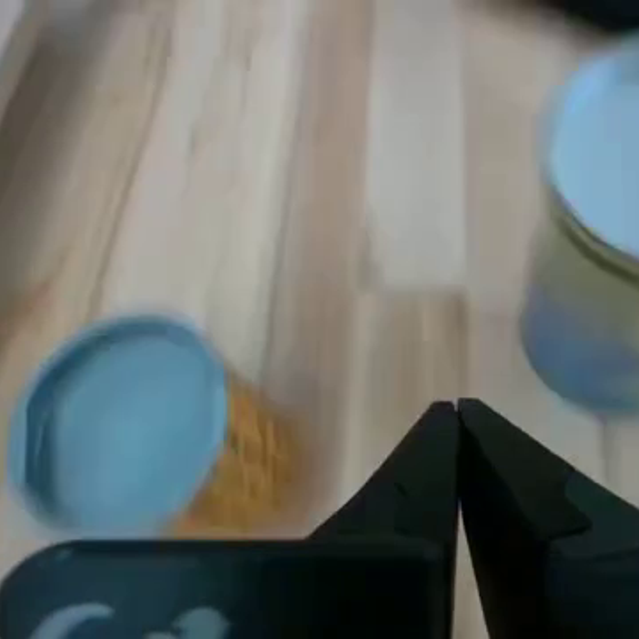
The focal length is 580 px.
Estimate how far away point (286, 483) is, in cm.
18.8
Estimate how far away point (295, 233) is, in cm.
22.8
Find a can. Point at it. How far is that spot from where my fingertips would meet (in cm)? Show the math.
Where the fingertips would meet: pixel (452, 426), depth: about 11.0 cm
Can: pixel (151, 451), depth: about 14.4 cm
Forward = object depth - fingertip depth = 14.4 - 11.0 = 3.4 cm
Right of the fingertips: about -7.2 cm
Down from the fingertips: about 1.3 cm
Distance = sqrt(forward^2 + right^2 + down^2) = sqrt(3.4^2 + (-7.2)^2 + 1.3^2) = 8.1 cm
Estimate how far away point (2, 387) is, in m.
0.219
